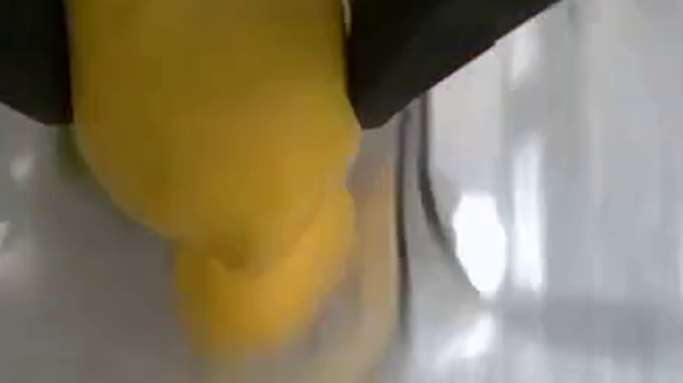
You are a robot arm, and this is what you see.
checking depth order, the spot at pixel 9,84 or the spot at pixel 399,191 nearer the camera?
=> The spot at pixel 9,84 is nearer the lens.
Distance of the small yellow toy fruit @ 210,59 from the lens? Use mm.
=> Somewhere near 90mm.
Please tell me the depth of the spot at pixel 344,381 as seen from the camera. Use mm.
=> 230mm from the camera.
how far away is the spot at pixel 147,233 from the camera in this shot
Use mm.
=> The depth is 237mm.
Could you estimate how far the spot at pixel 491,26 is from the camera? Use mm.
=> I'd estimate 74mm.
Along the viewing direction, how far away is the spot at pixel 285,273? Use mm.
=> 186mm from the camera.
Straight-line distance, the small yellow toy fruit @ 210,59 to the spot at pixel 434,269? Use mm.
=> The distance is about 161mm.
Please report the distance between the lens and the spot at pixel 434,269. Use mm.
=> I'd estimate 236mm.
